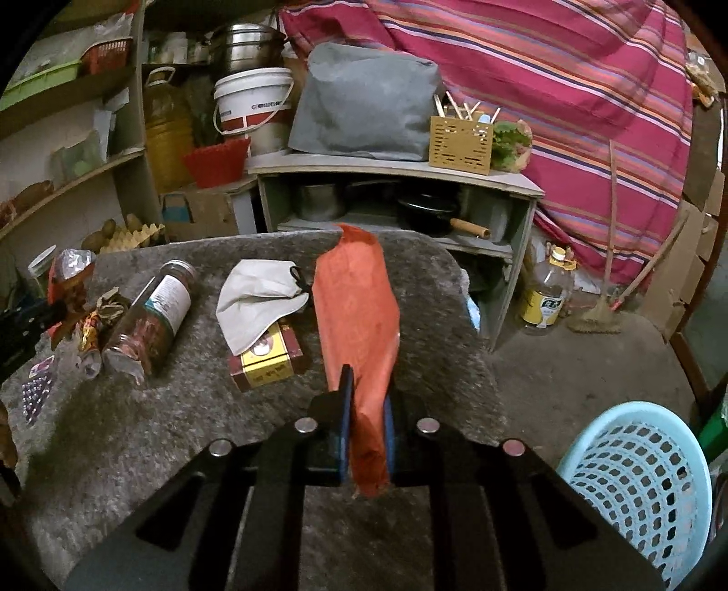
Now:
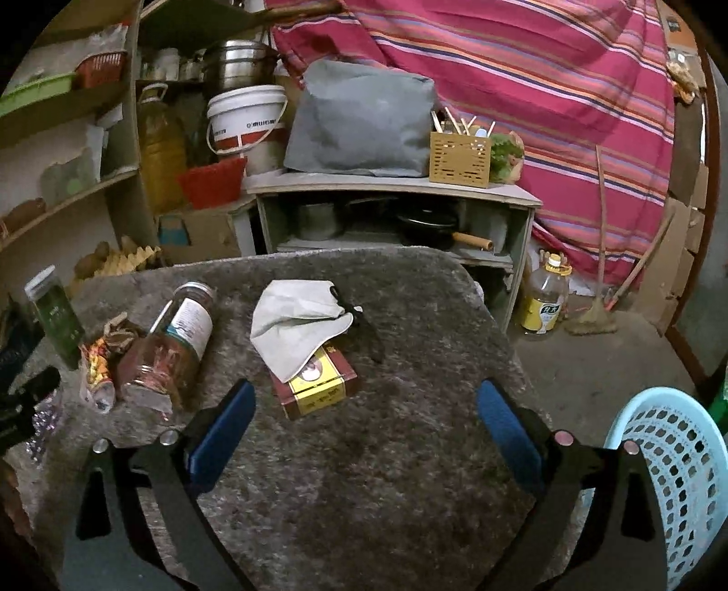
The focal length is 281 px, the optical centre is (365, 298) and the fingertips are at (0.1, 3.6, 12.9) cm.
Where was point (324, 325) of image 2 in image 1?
[280, 304]
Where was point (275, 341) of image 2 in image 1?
[235, 316]
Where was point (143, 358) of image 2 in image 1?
[124, 328]
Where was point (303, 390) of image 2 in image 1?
[252, 363]
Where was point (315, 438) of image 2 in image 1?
[257, 409]
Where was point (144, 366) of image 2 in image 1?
[122, 335]
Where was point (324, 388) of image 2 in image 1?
[271, 363]
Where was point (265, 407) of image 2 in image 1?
[221, 377]
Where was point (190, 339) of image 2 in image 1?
[165, 313]
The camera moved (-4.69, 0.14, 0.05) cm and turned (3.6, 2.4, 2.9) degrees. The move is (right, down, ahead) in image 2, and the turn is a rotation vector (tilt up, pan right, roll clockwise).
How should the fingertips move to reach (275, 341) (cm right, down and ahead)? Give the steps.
Same point in image 1: (235, 316)
Lens distortion: too large to triangulate
Depth by eye ≈ 21.4 cm
Right of the camera ≈ -7.1 cm
Down from the camera ≈ 3.4 cm
From the fingertips = (right, down, depth) - fingertips = (-7.1, 3.4, 21.4) - (0.1, 3.6, 12.9) = (-7.2, -0.2, 8.5) cm
Between the fingers? no
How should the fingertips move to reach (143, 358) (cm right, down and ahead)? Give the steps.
Same point in image 1: (124, 328)
Lens distortion: too large to triangulate
Depth by eye ≈ 17.3 cm
Right of the camera ≈ -18.2 cm
Down from the camera ≈ 4.9 cm
From the fingertips = (right, down, depth) - fingertips = (-18.2, 4.9, 17.3) - (0.1, 3.6, 12.9) = (-18.3, 1.3, 4.4) cm
Between the fingers? no
